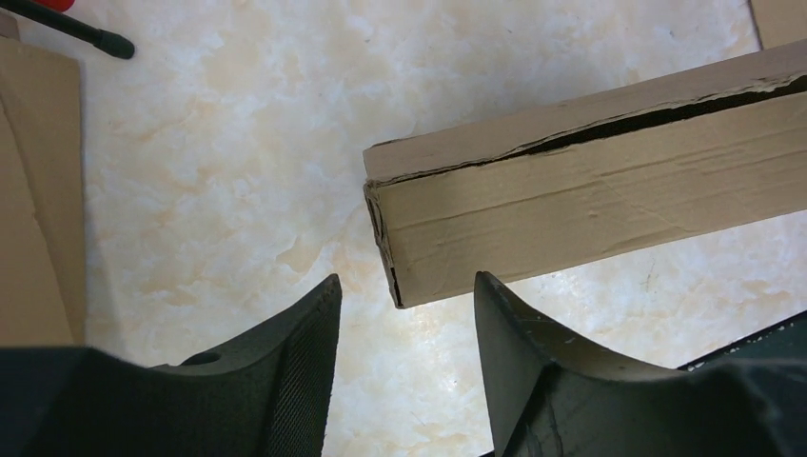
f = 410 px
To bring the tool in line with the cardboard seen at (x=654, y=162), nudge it right.
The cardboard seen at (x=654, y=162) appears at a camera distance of eight inches.
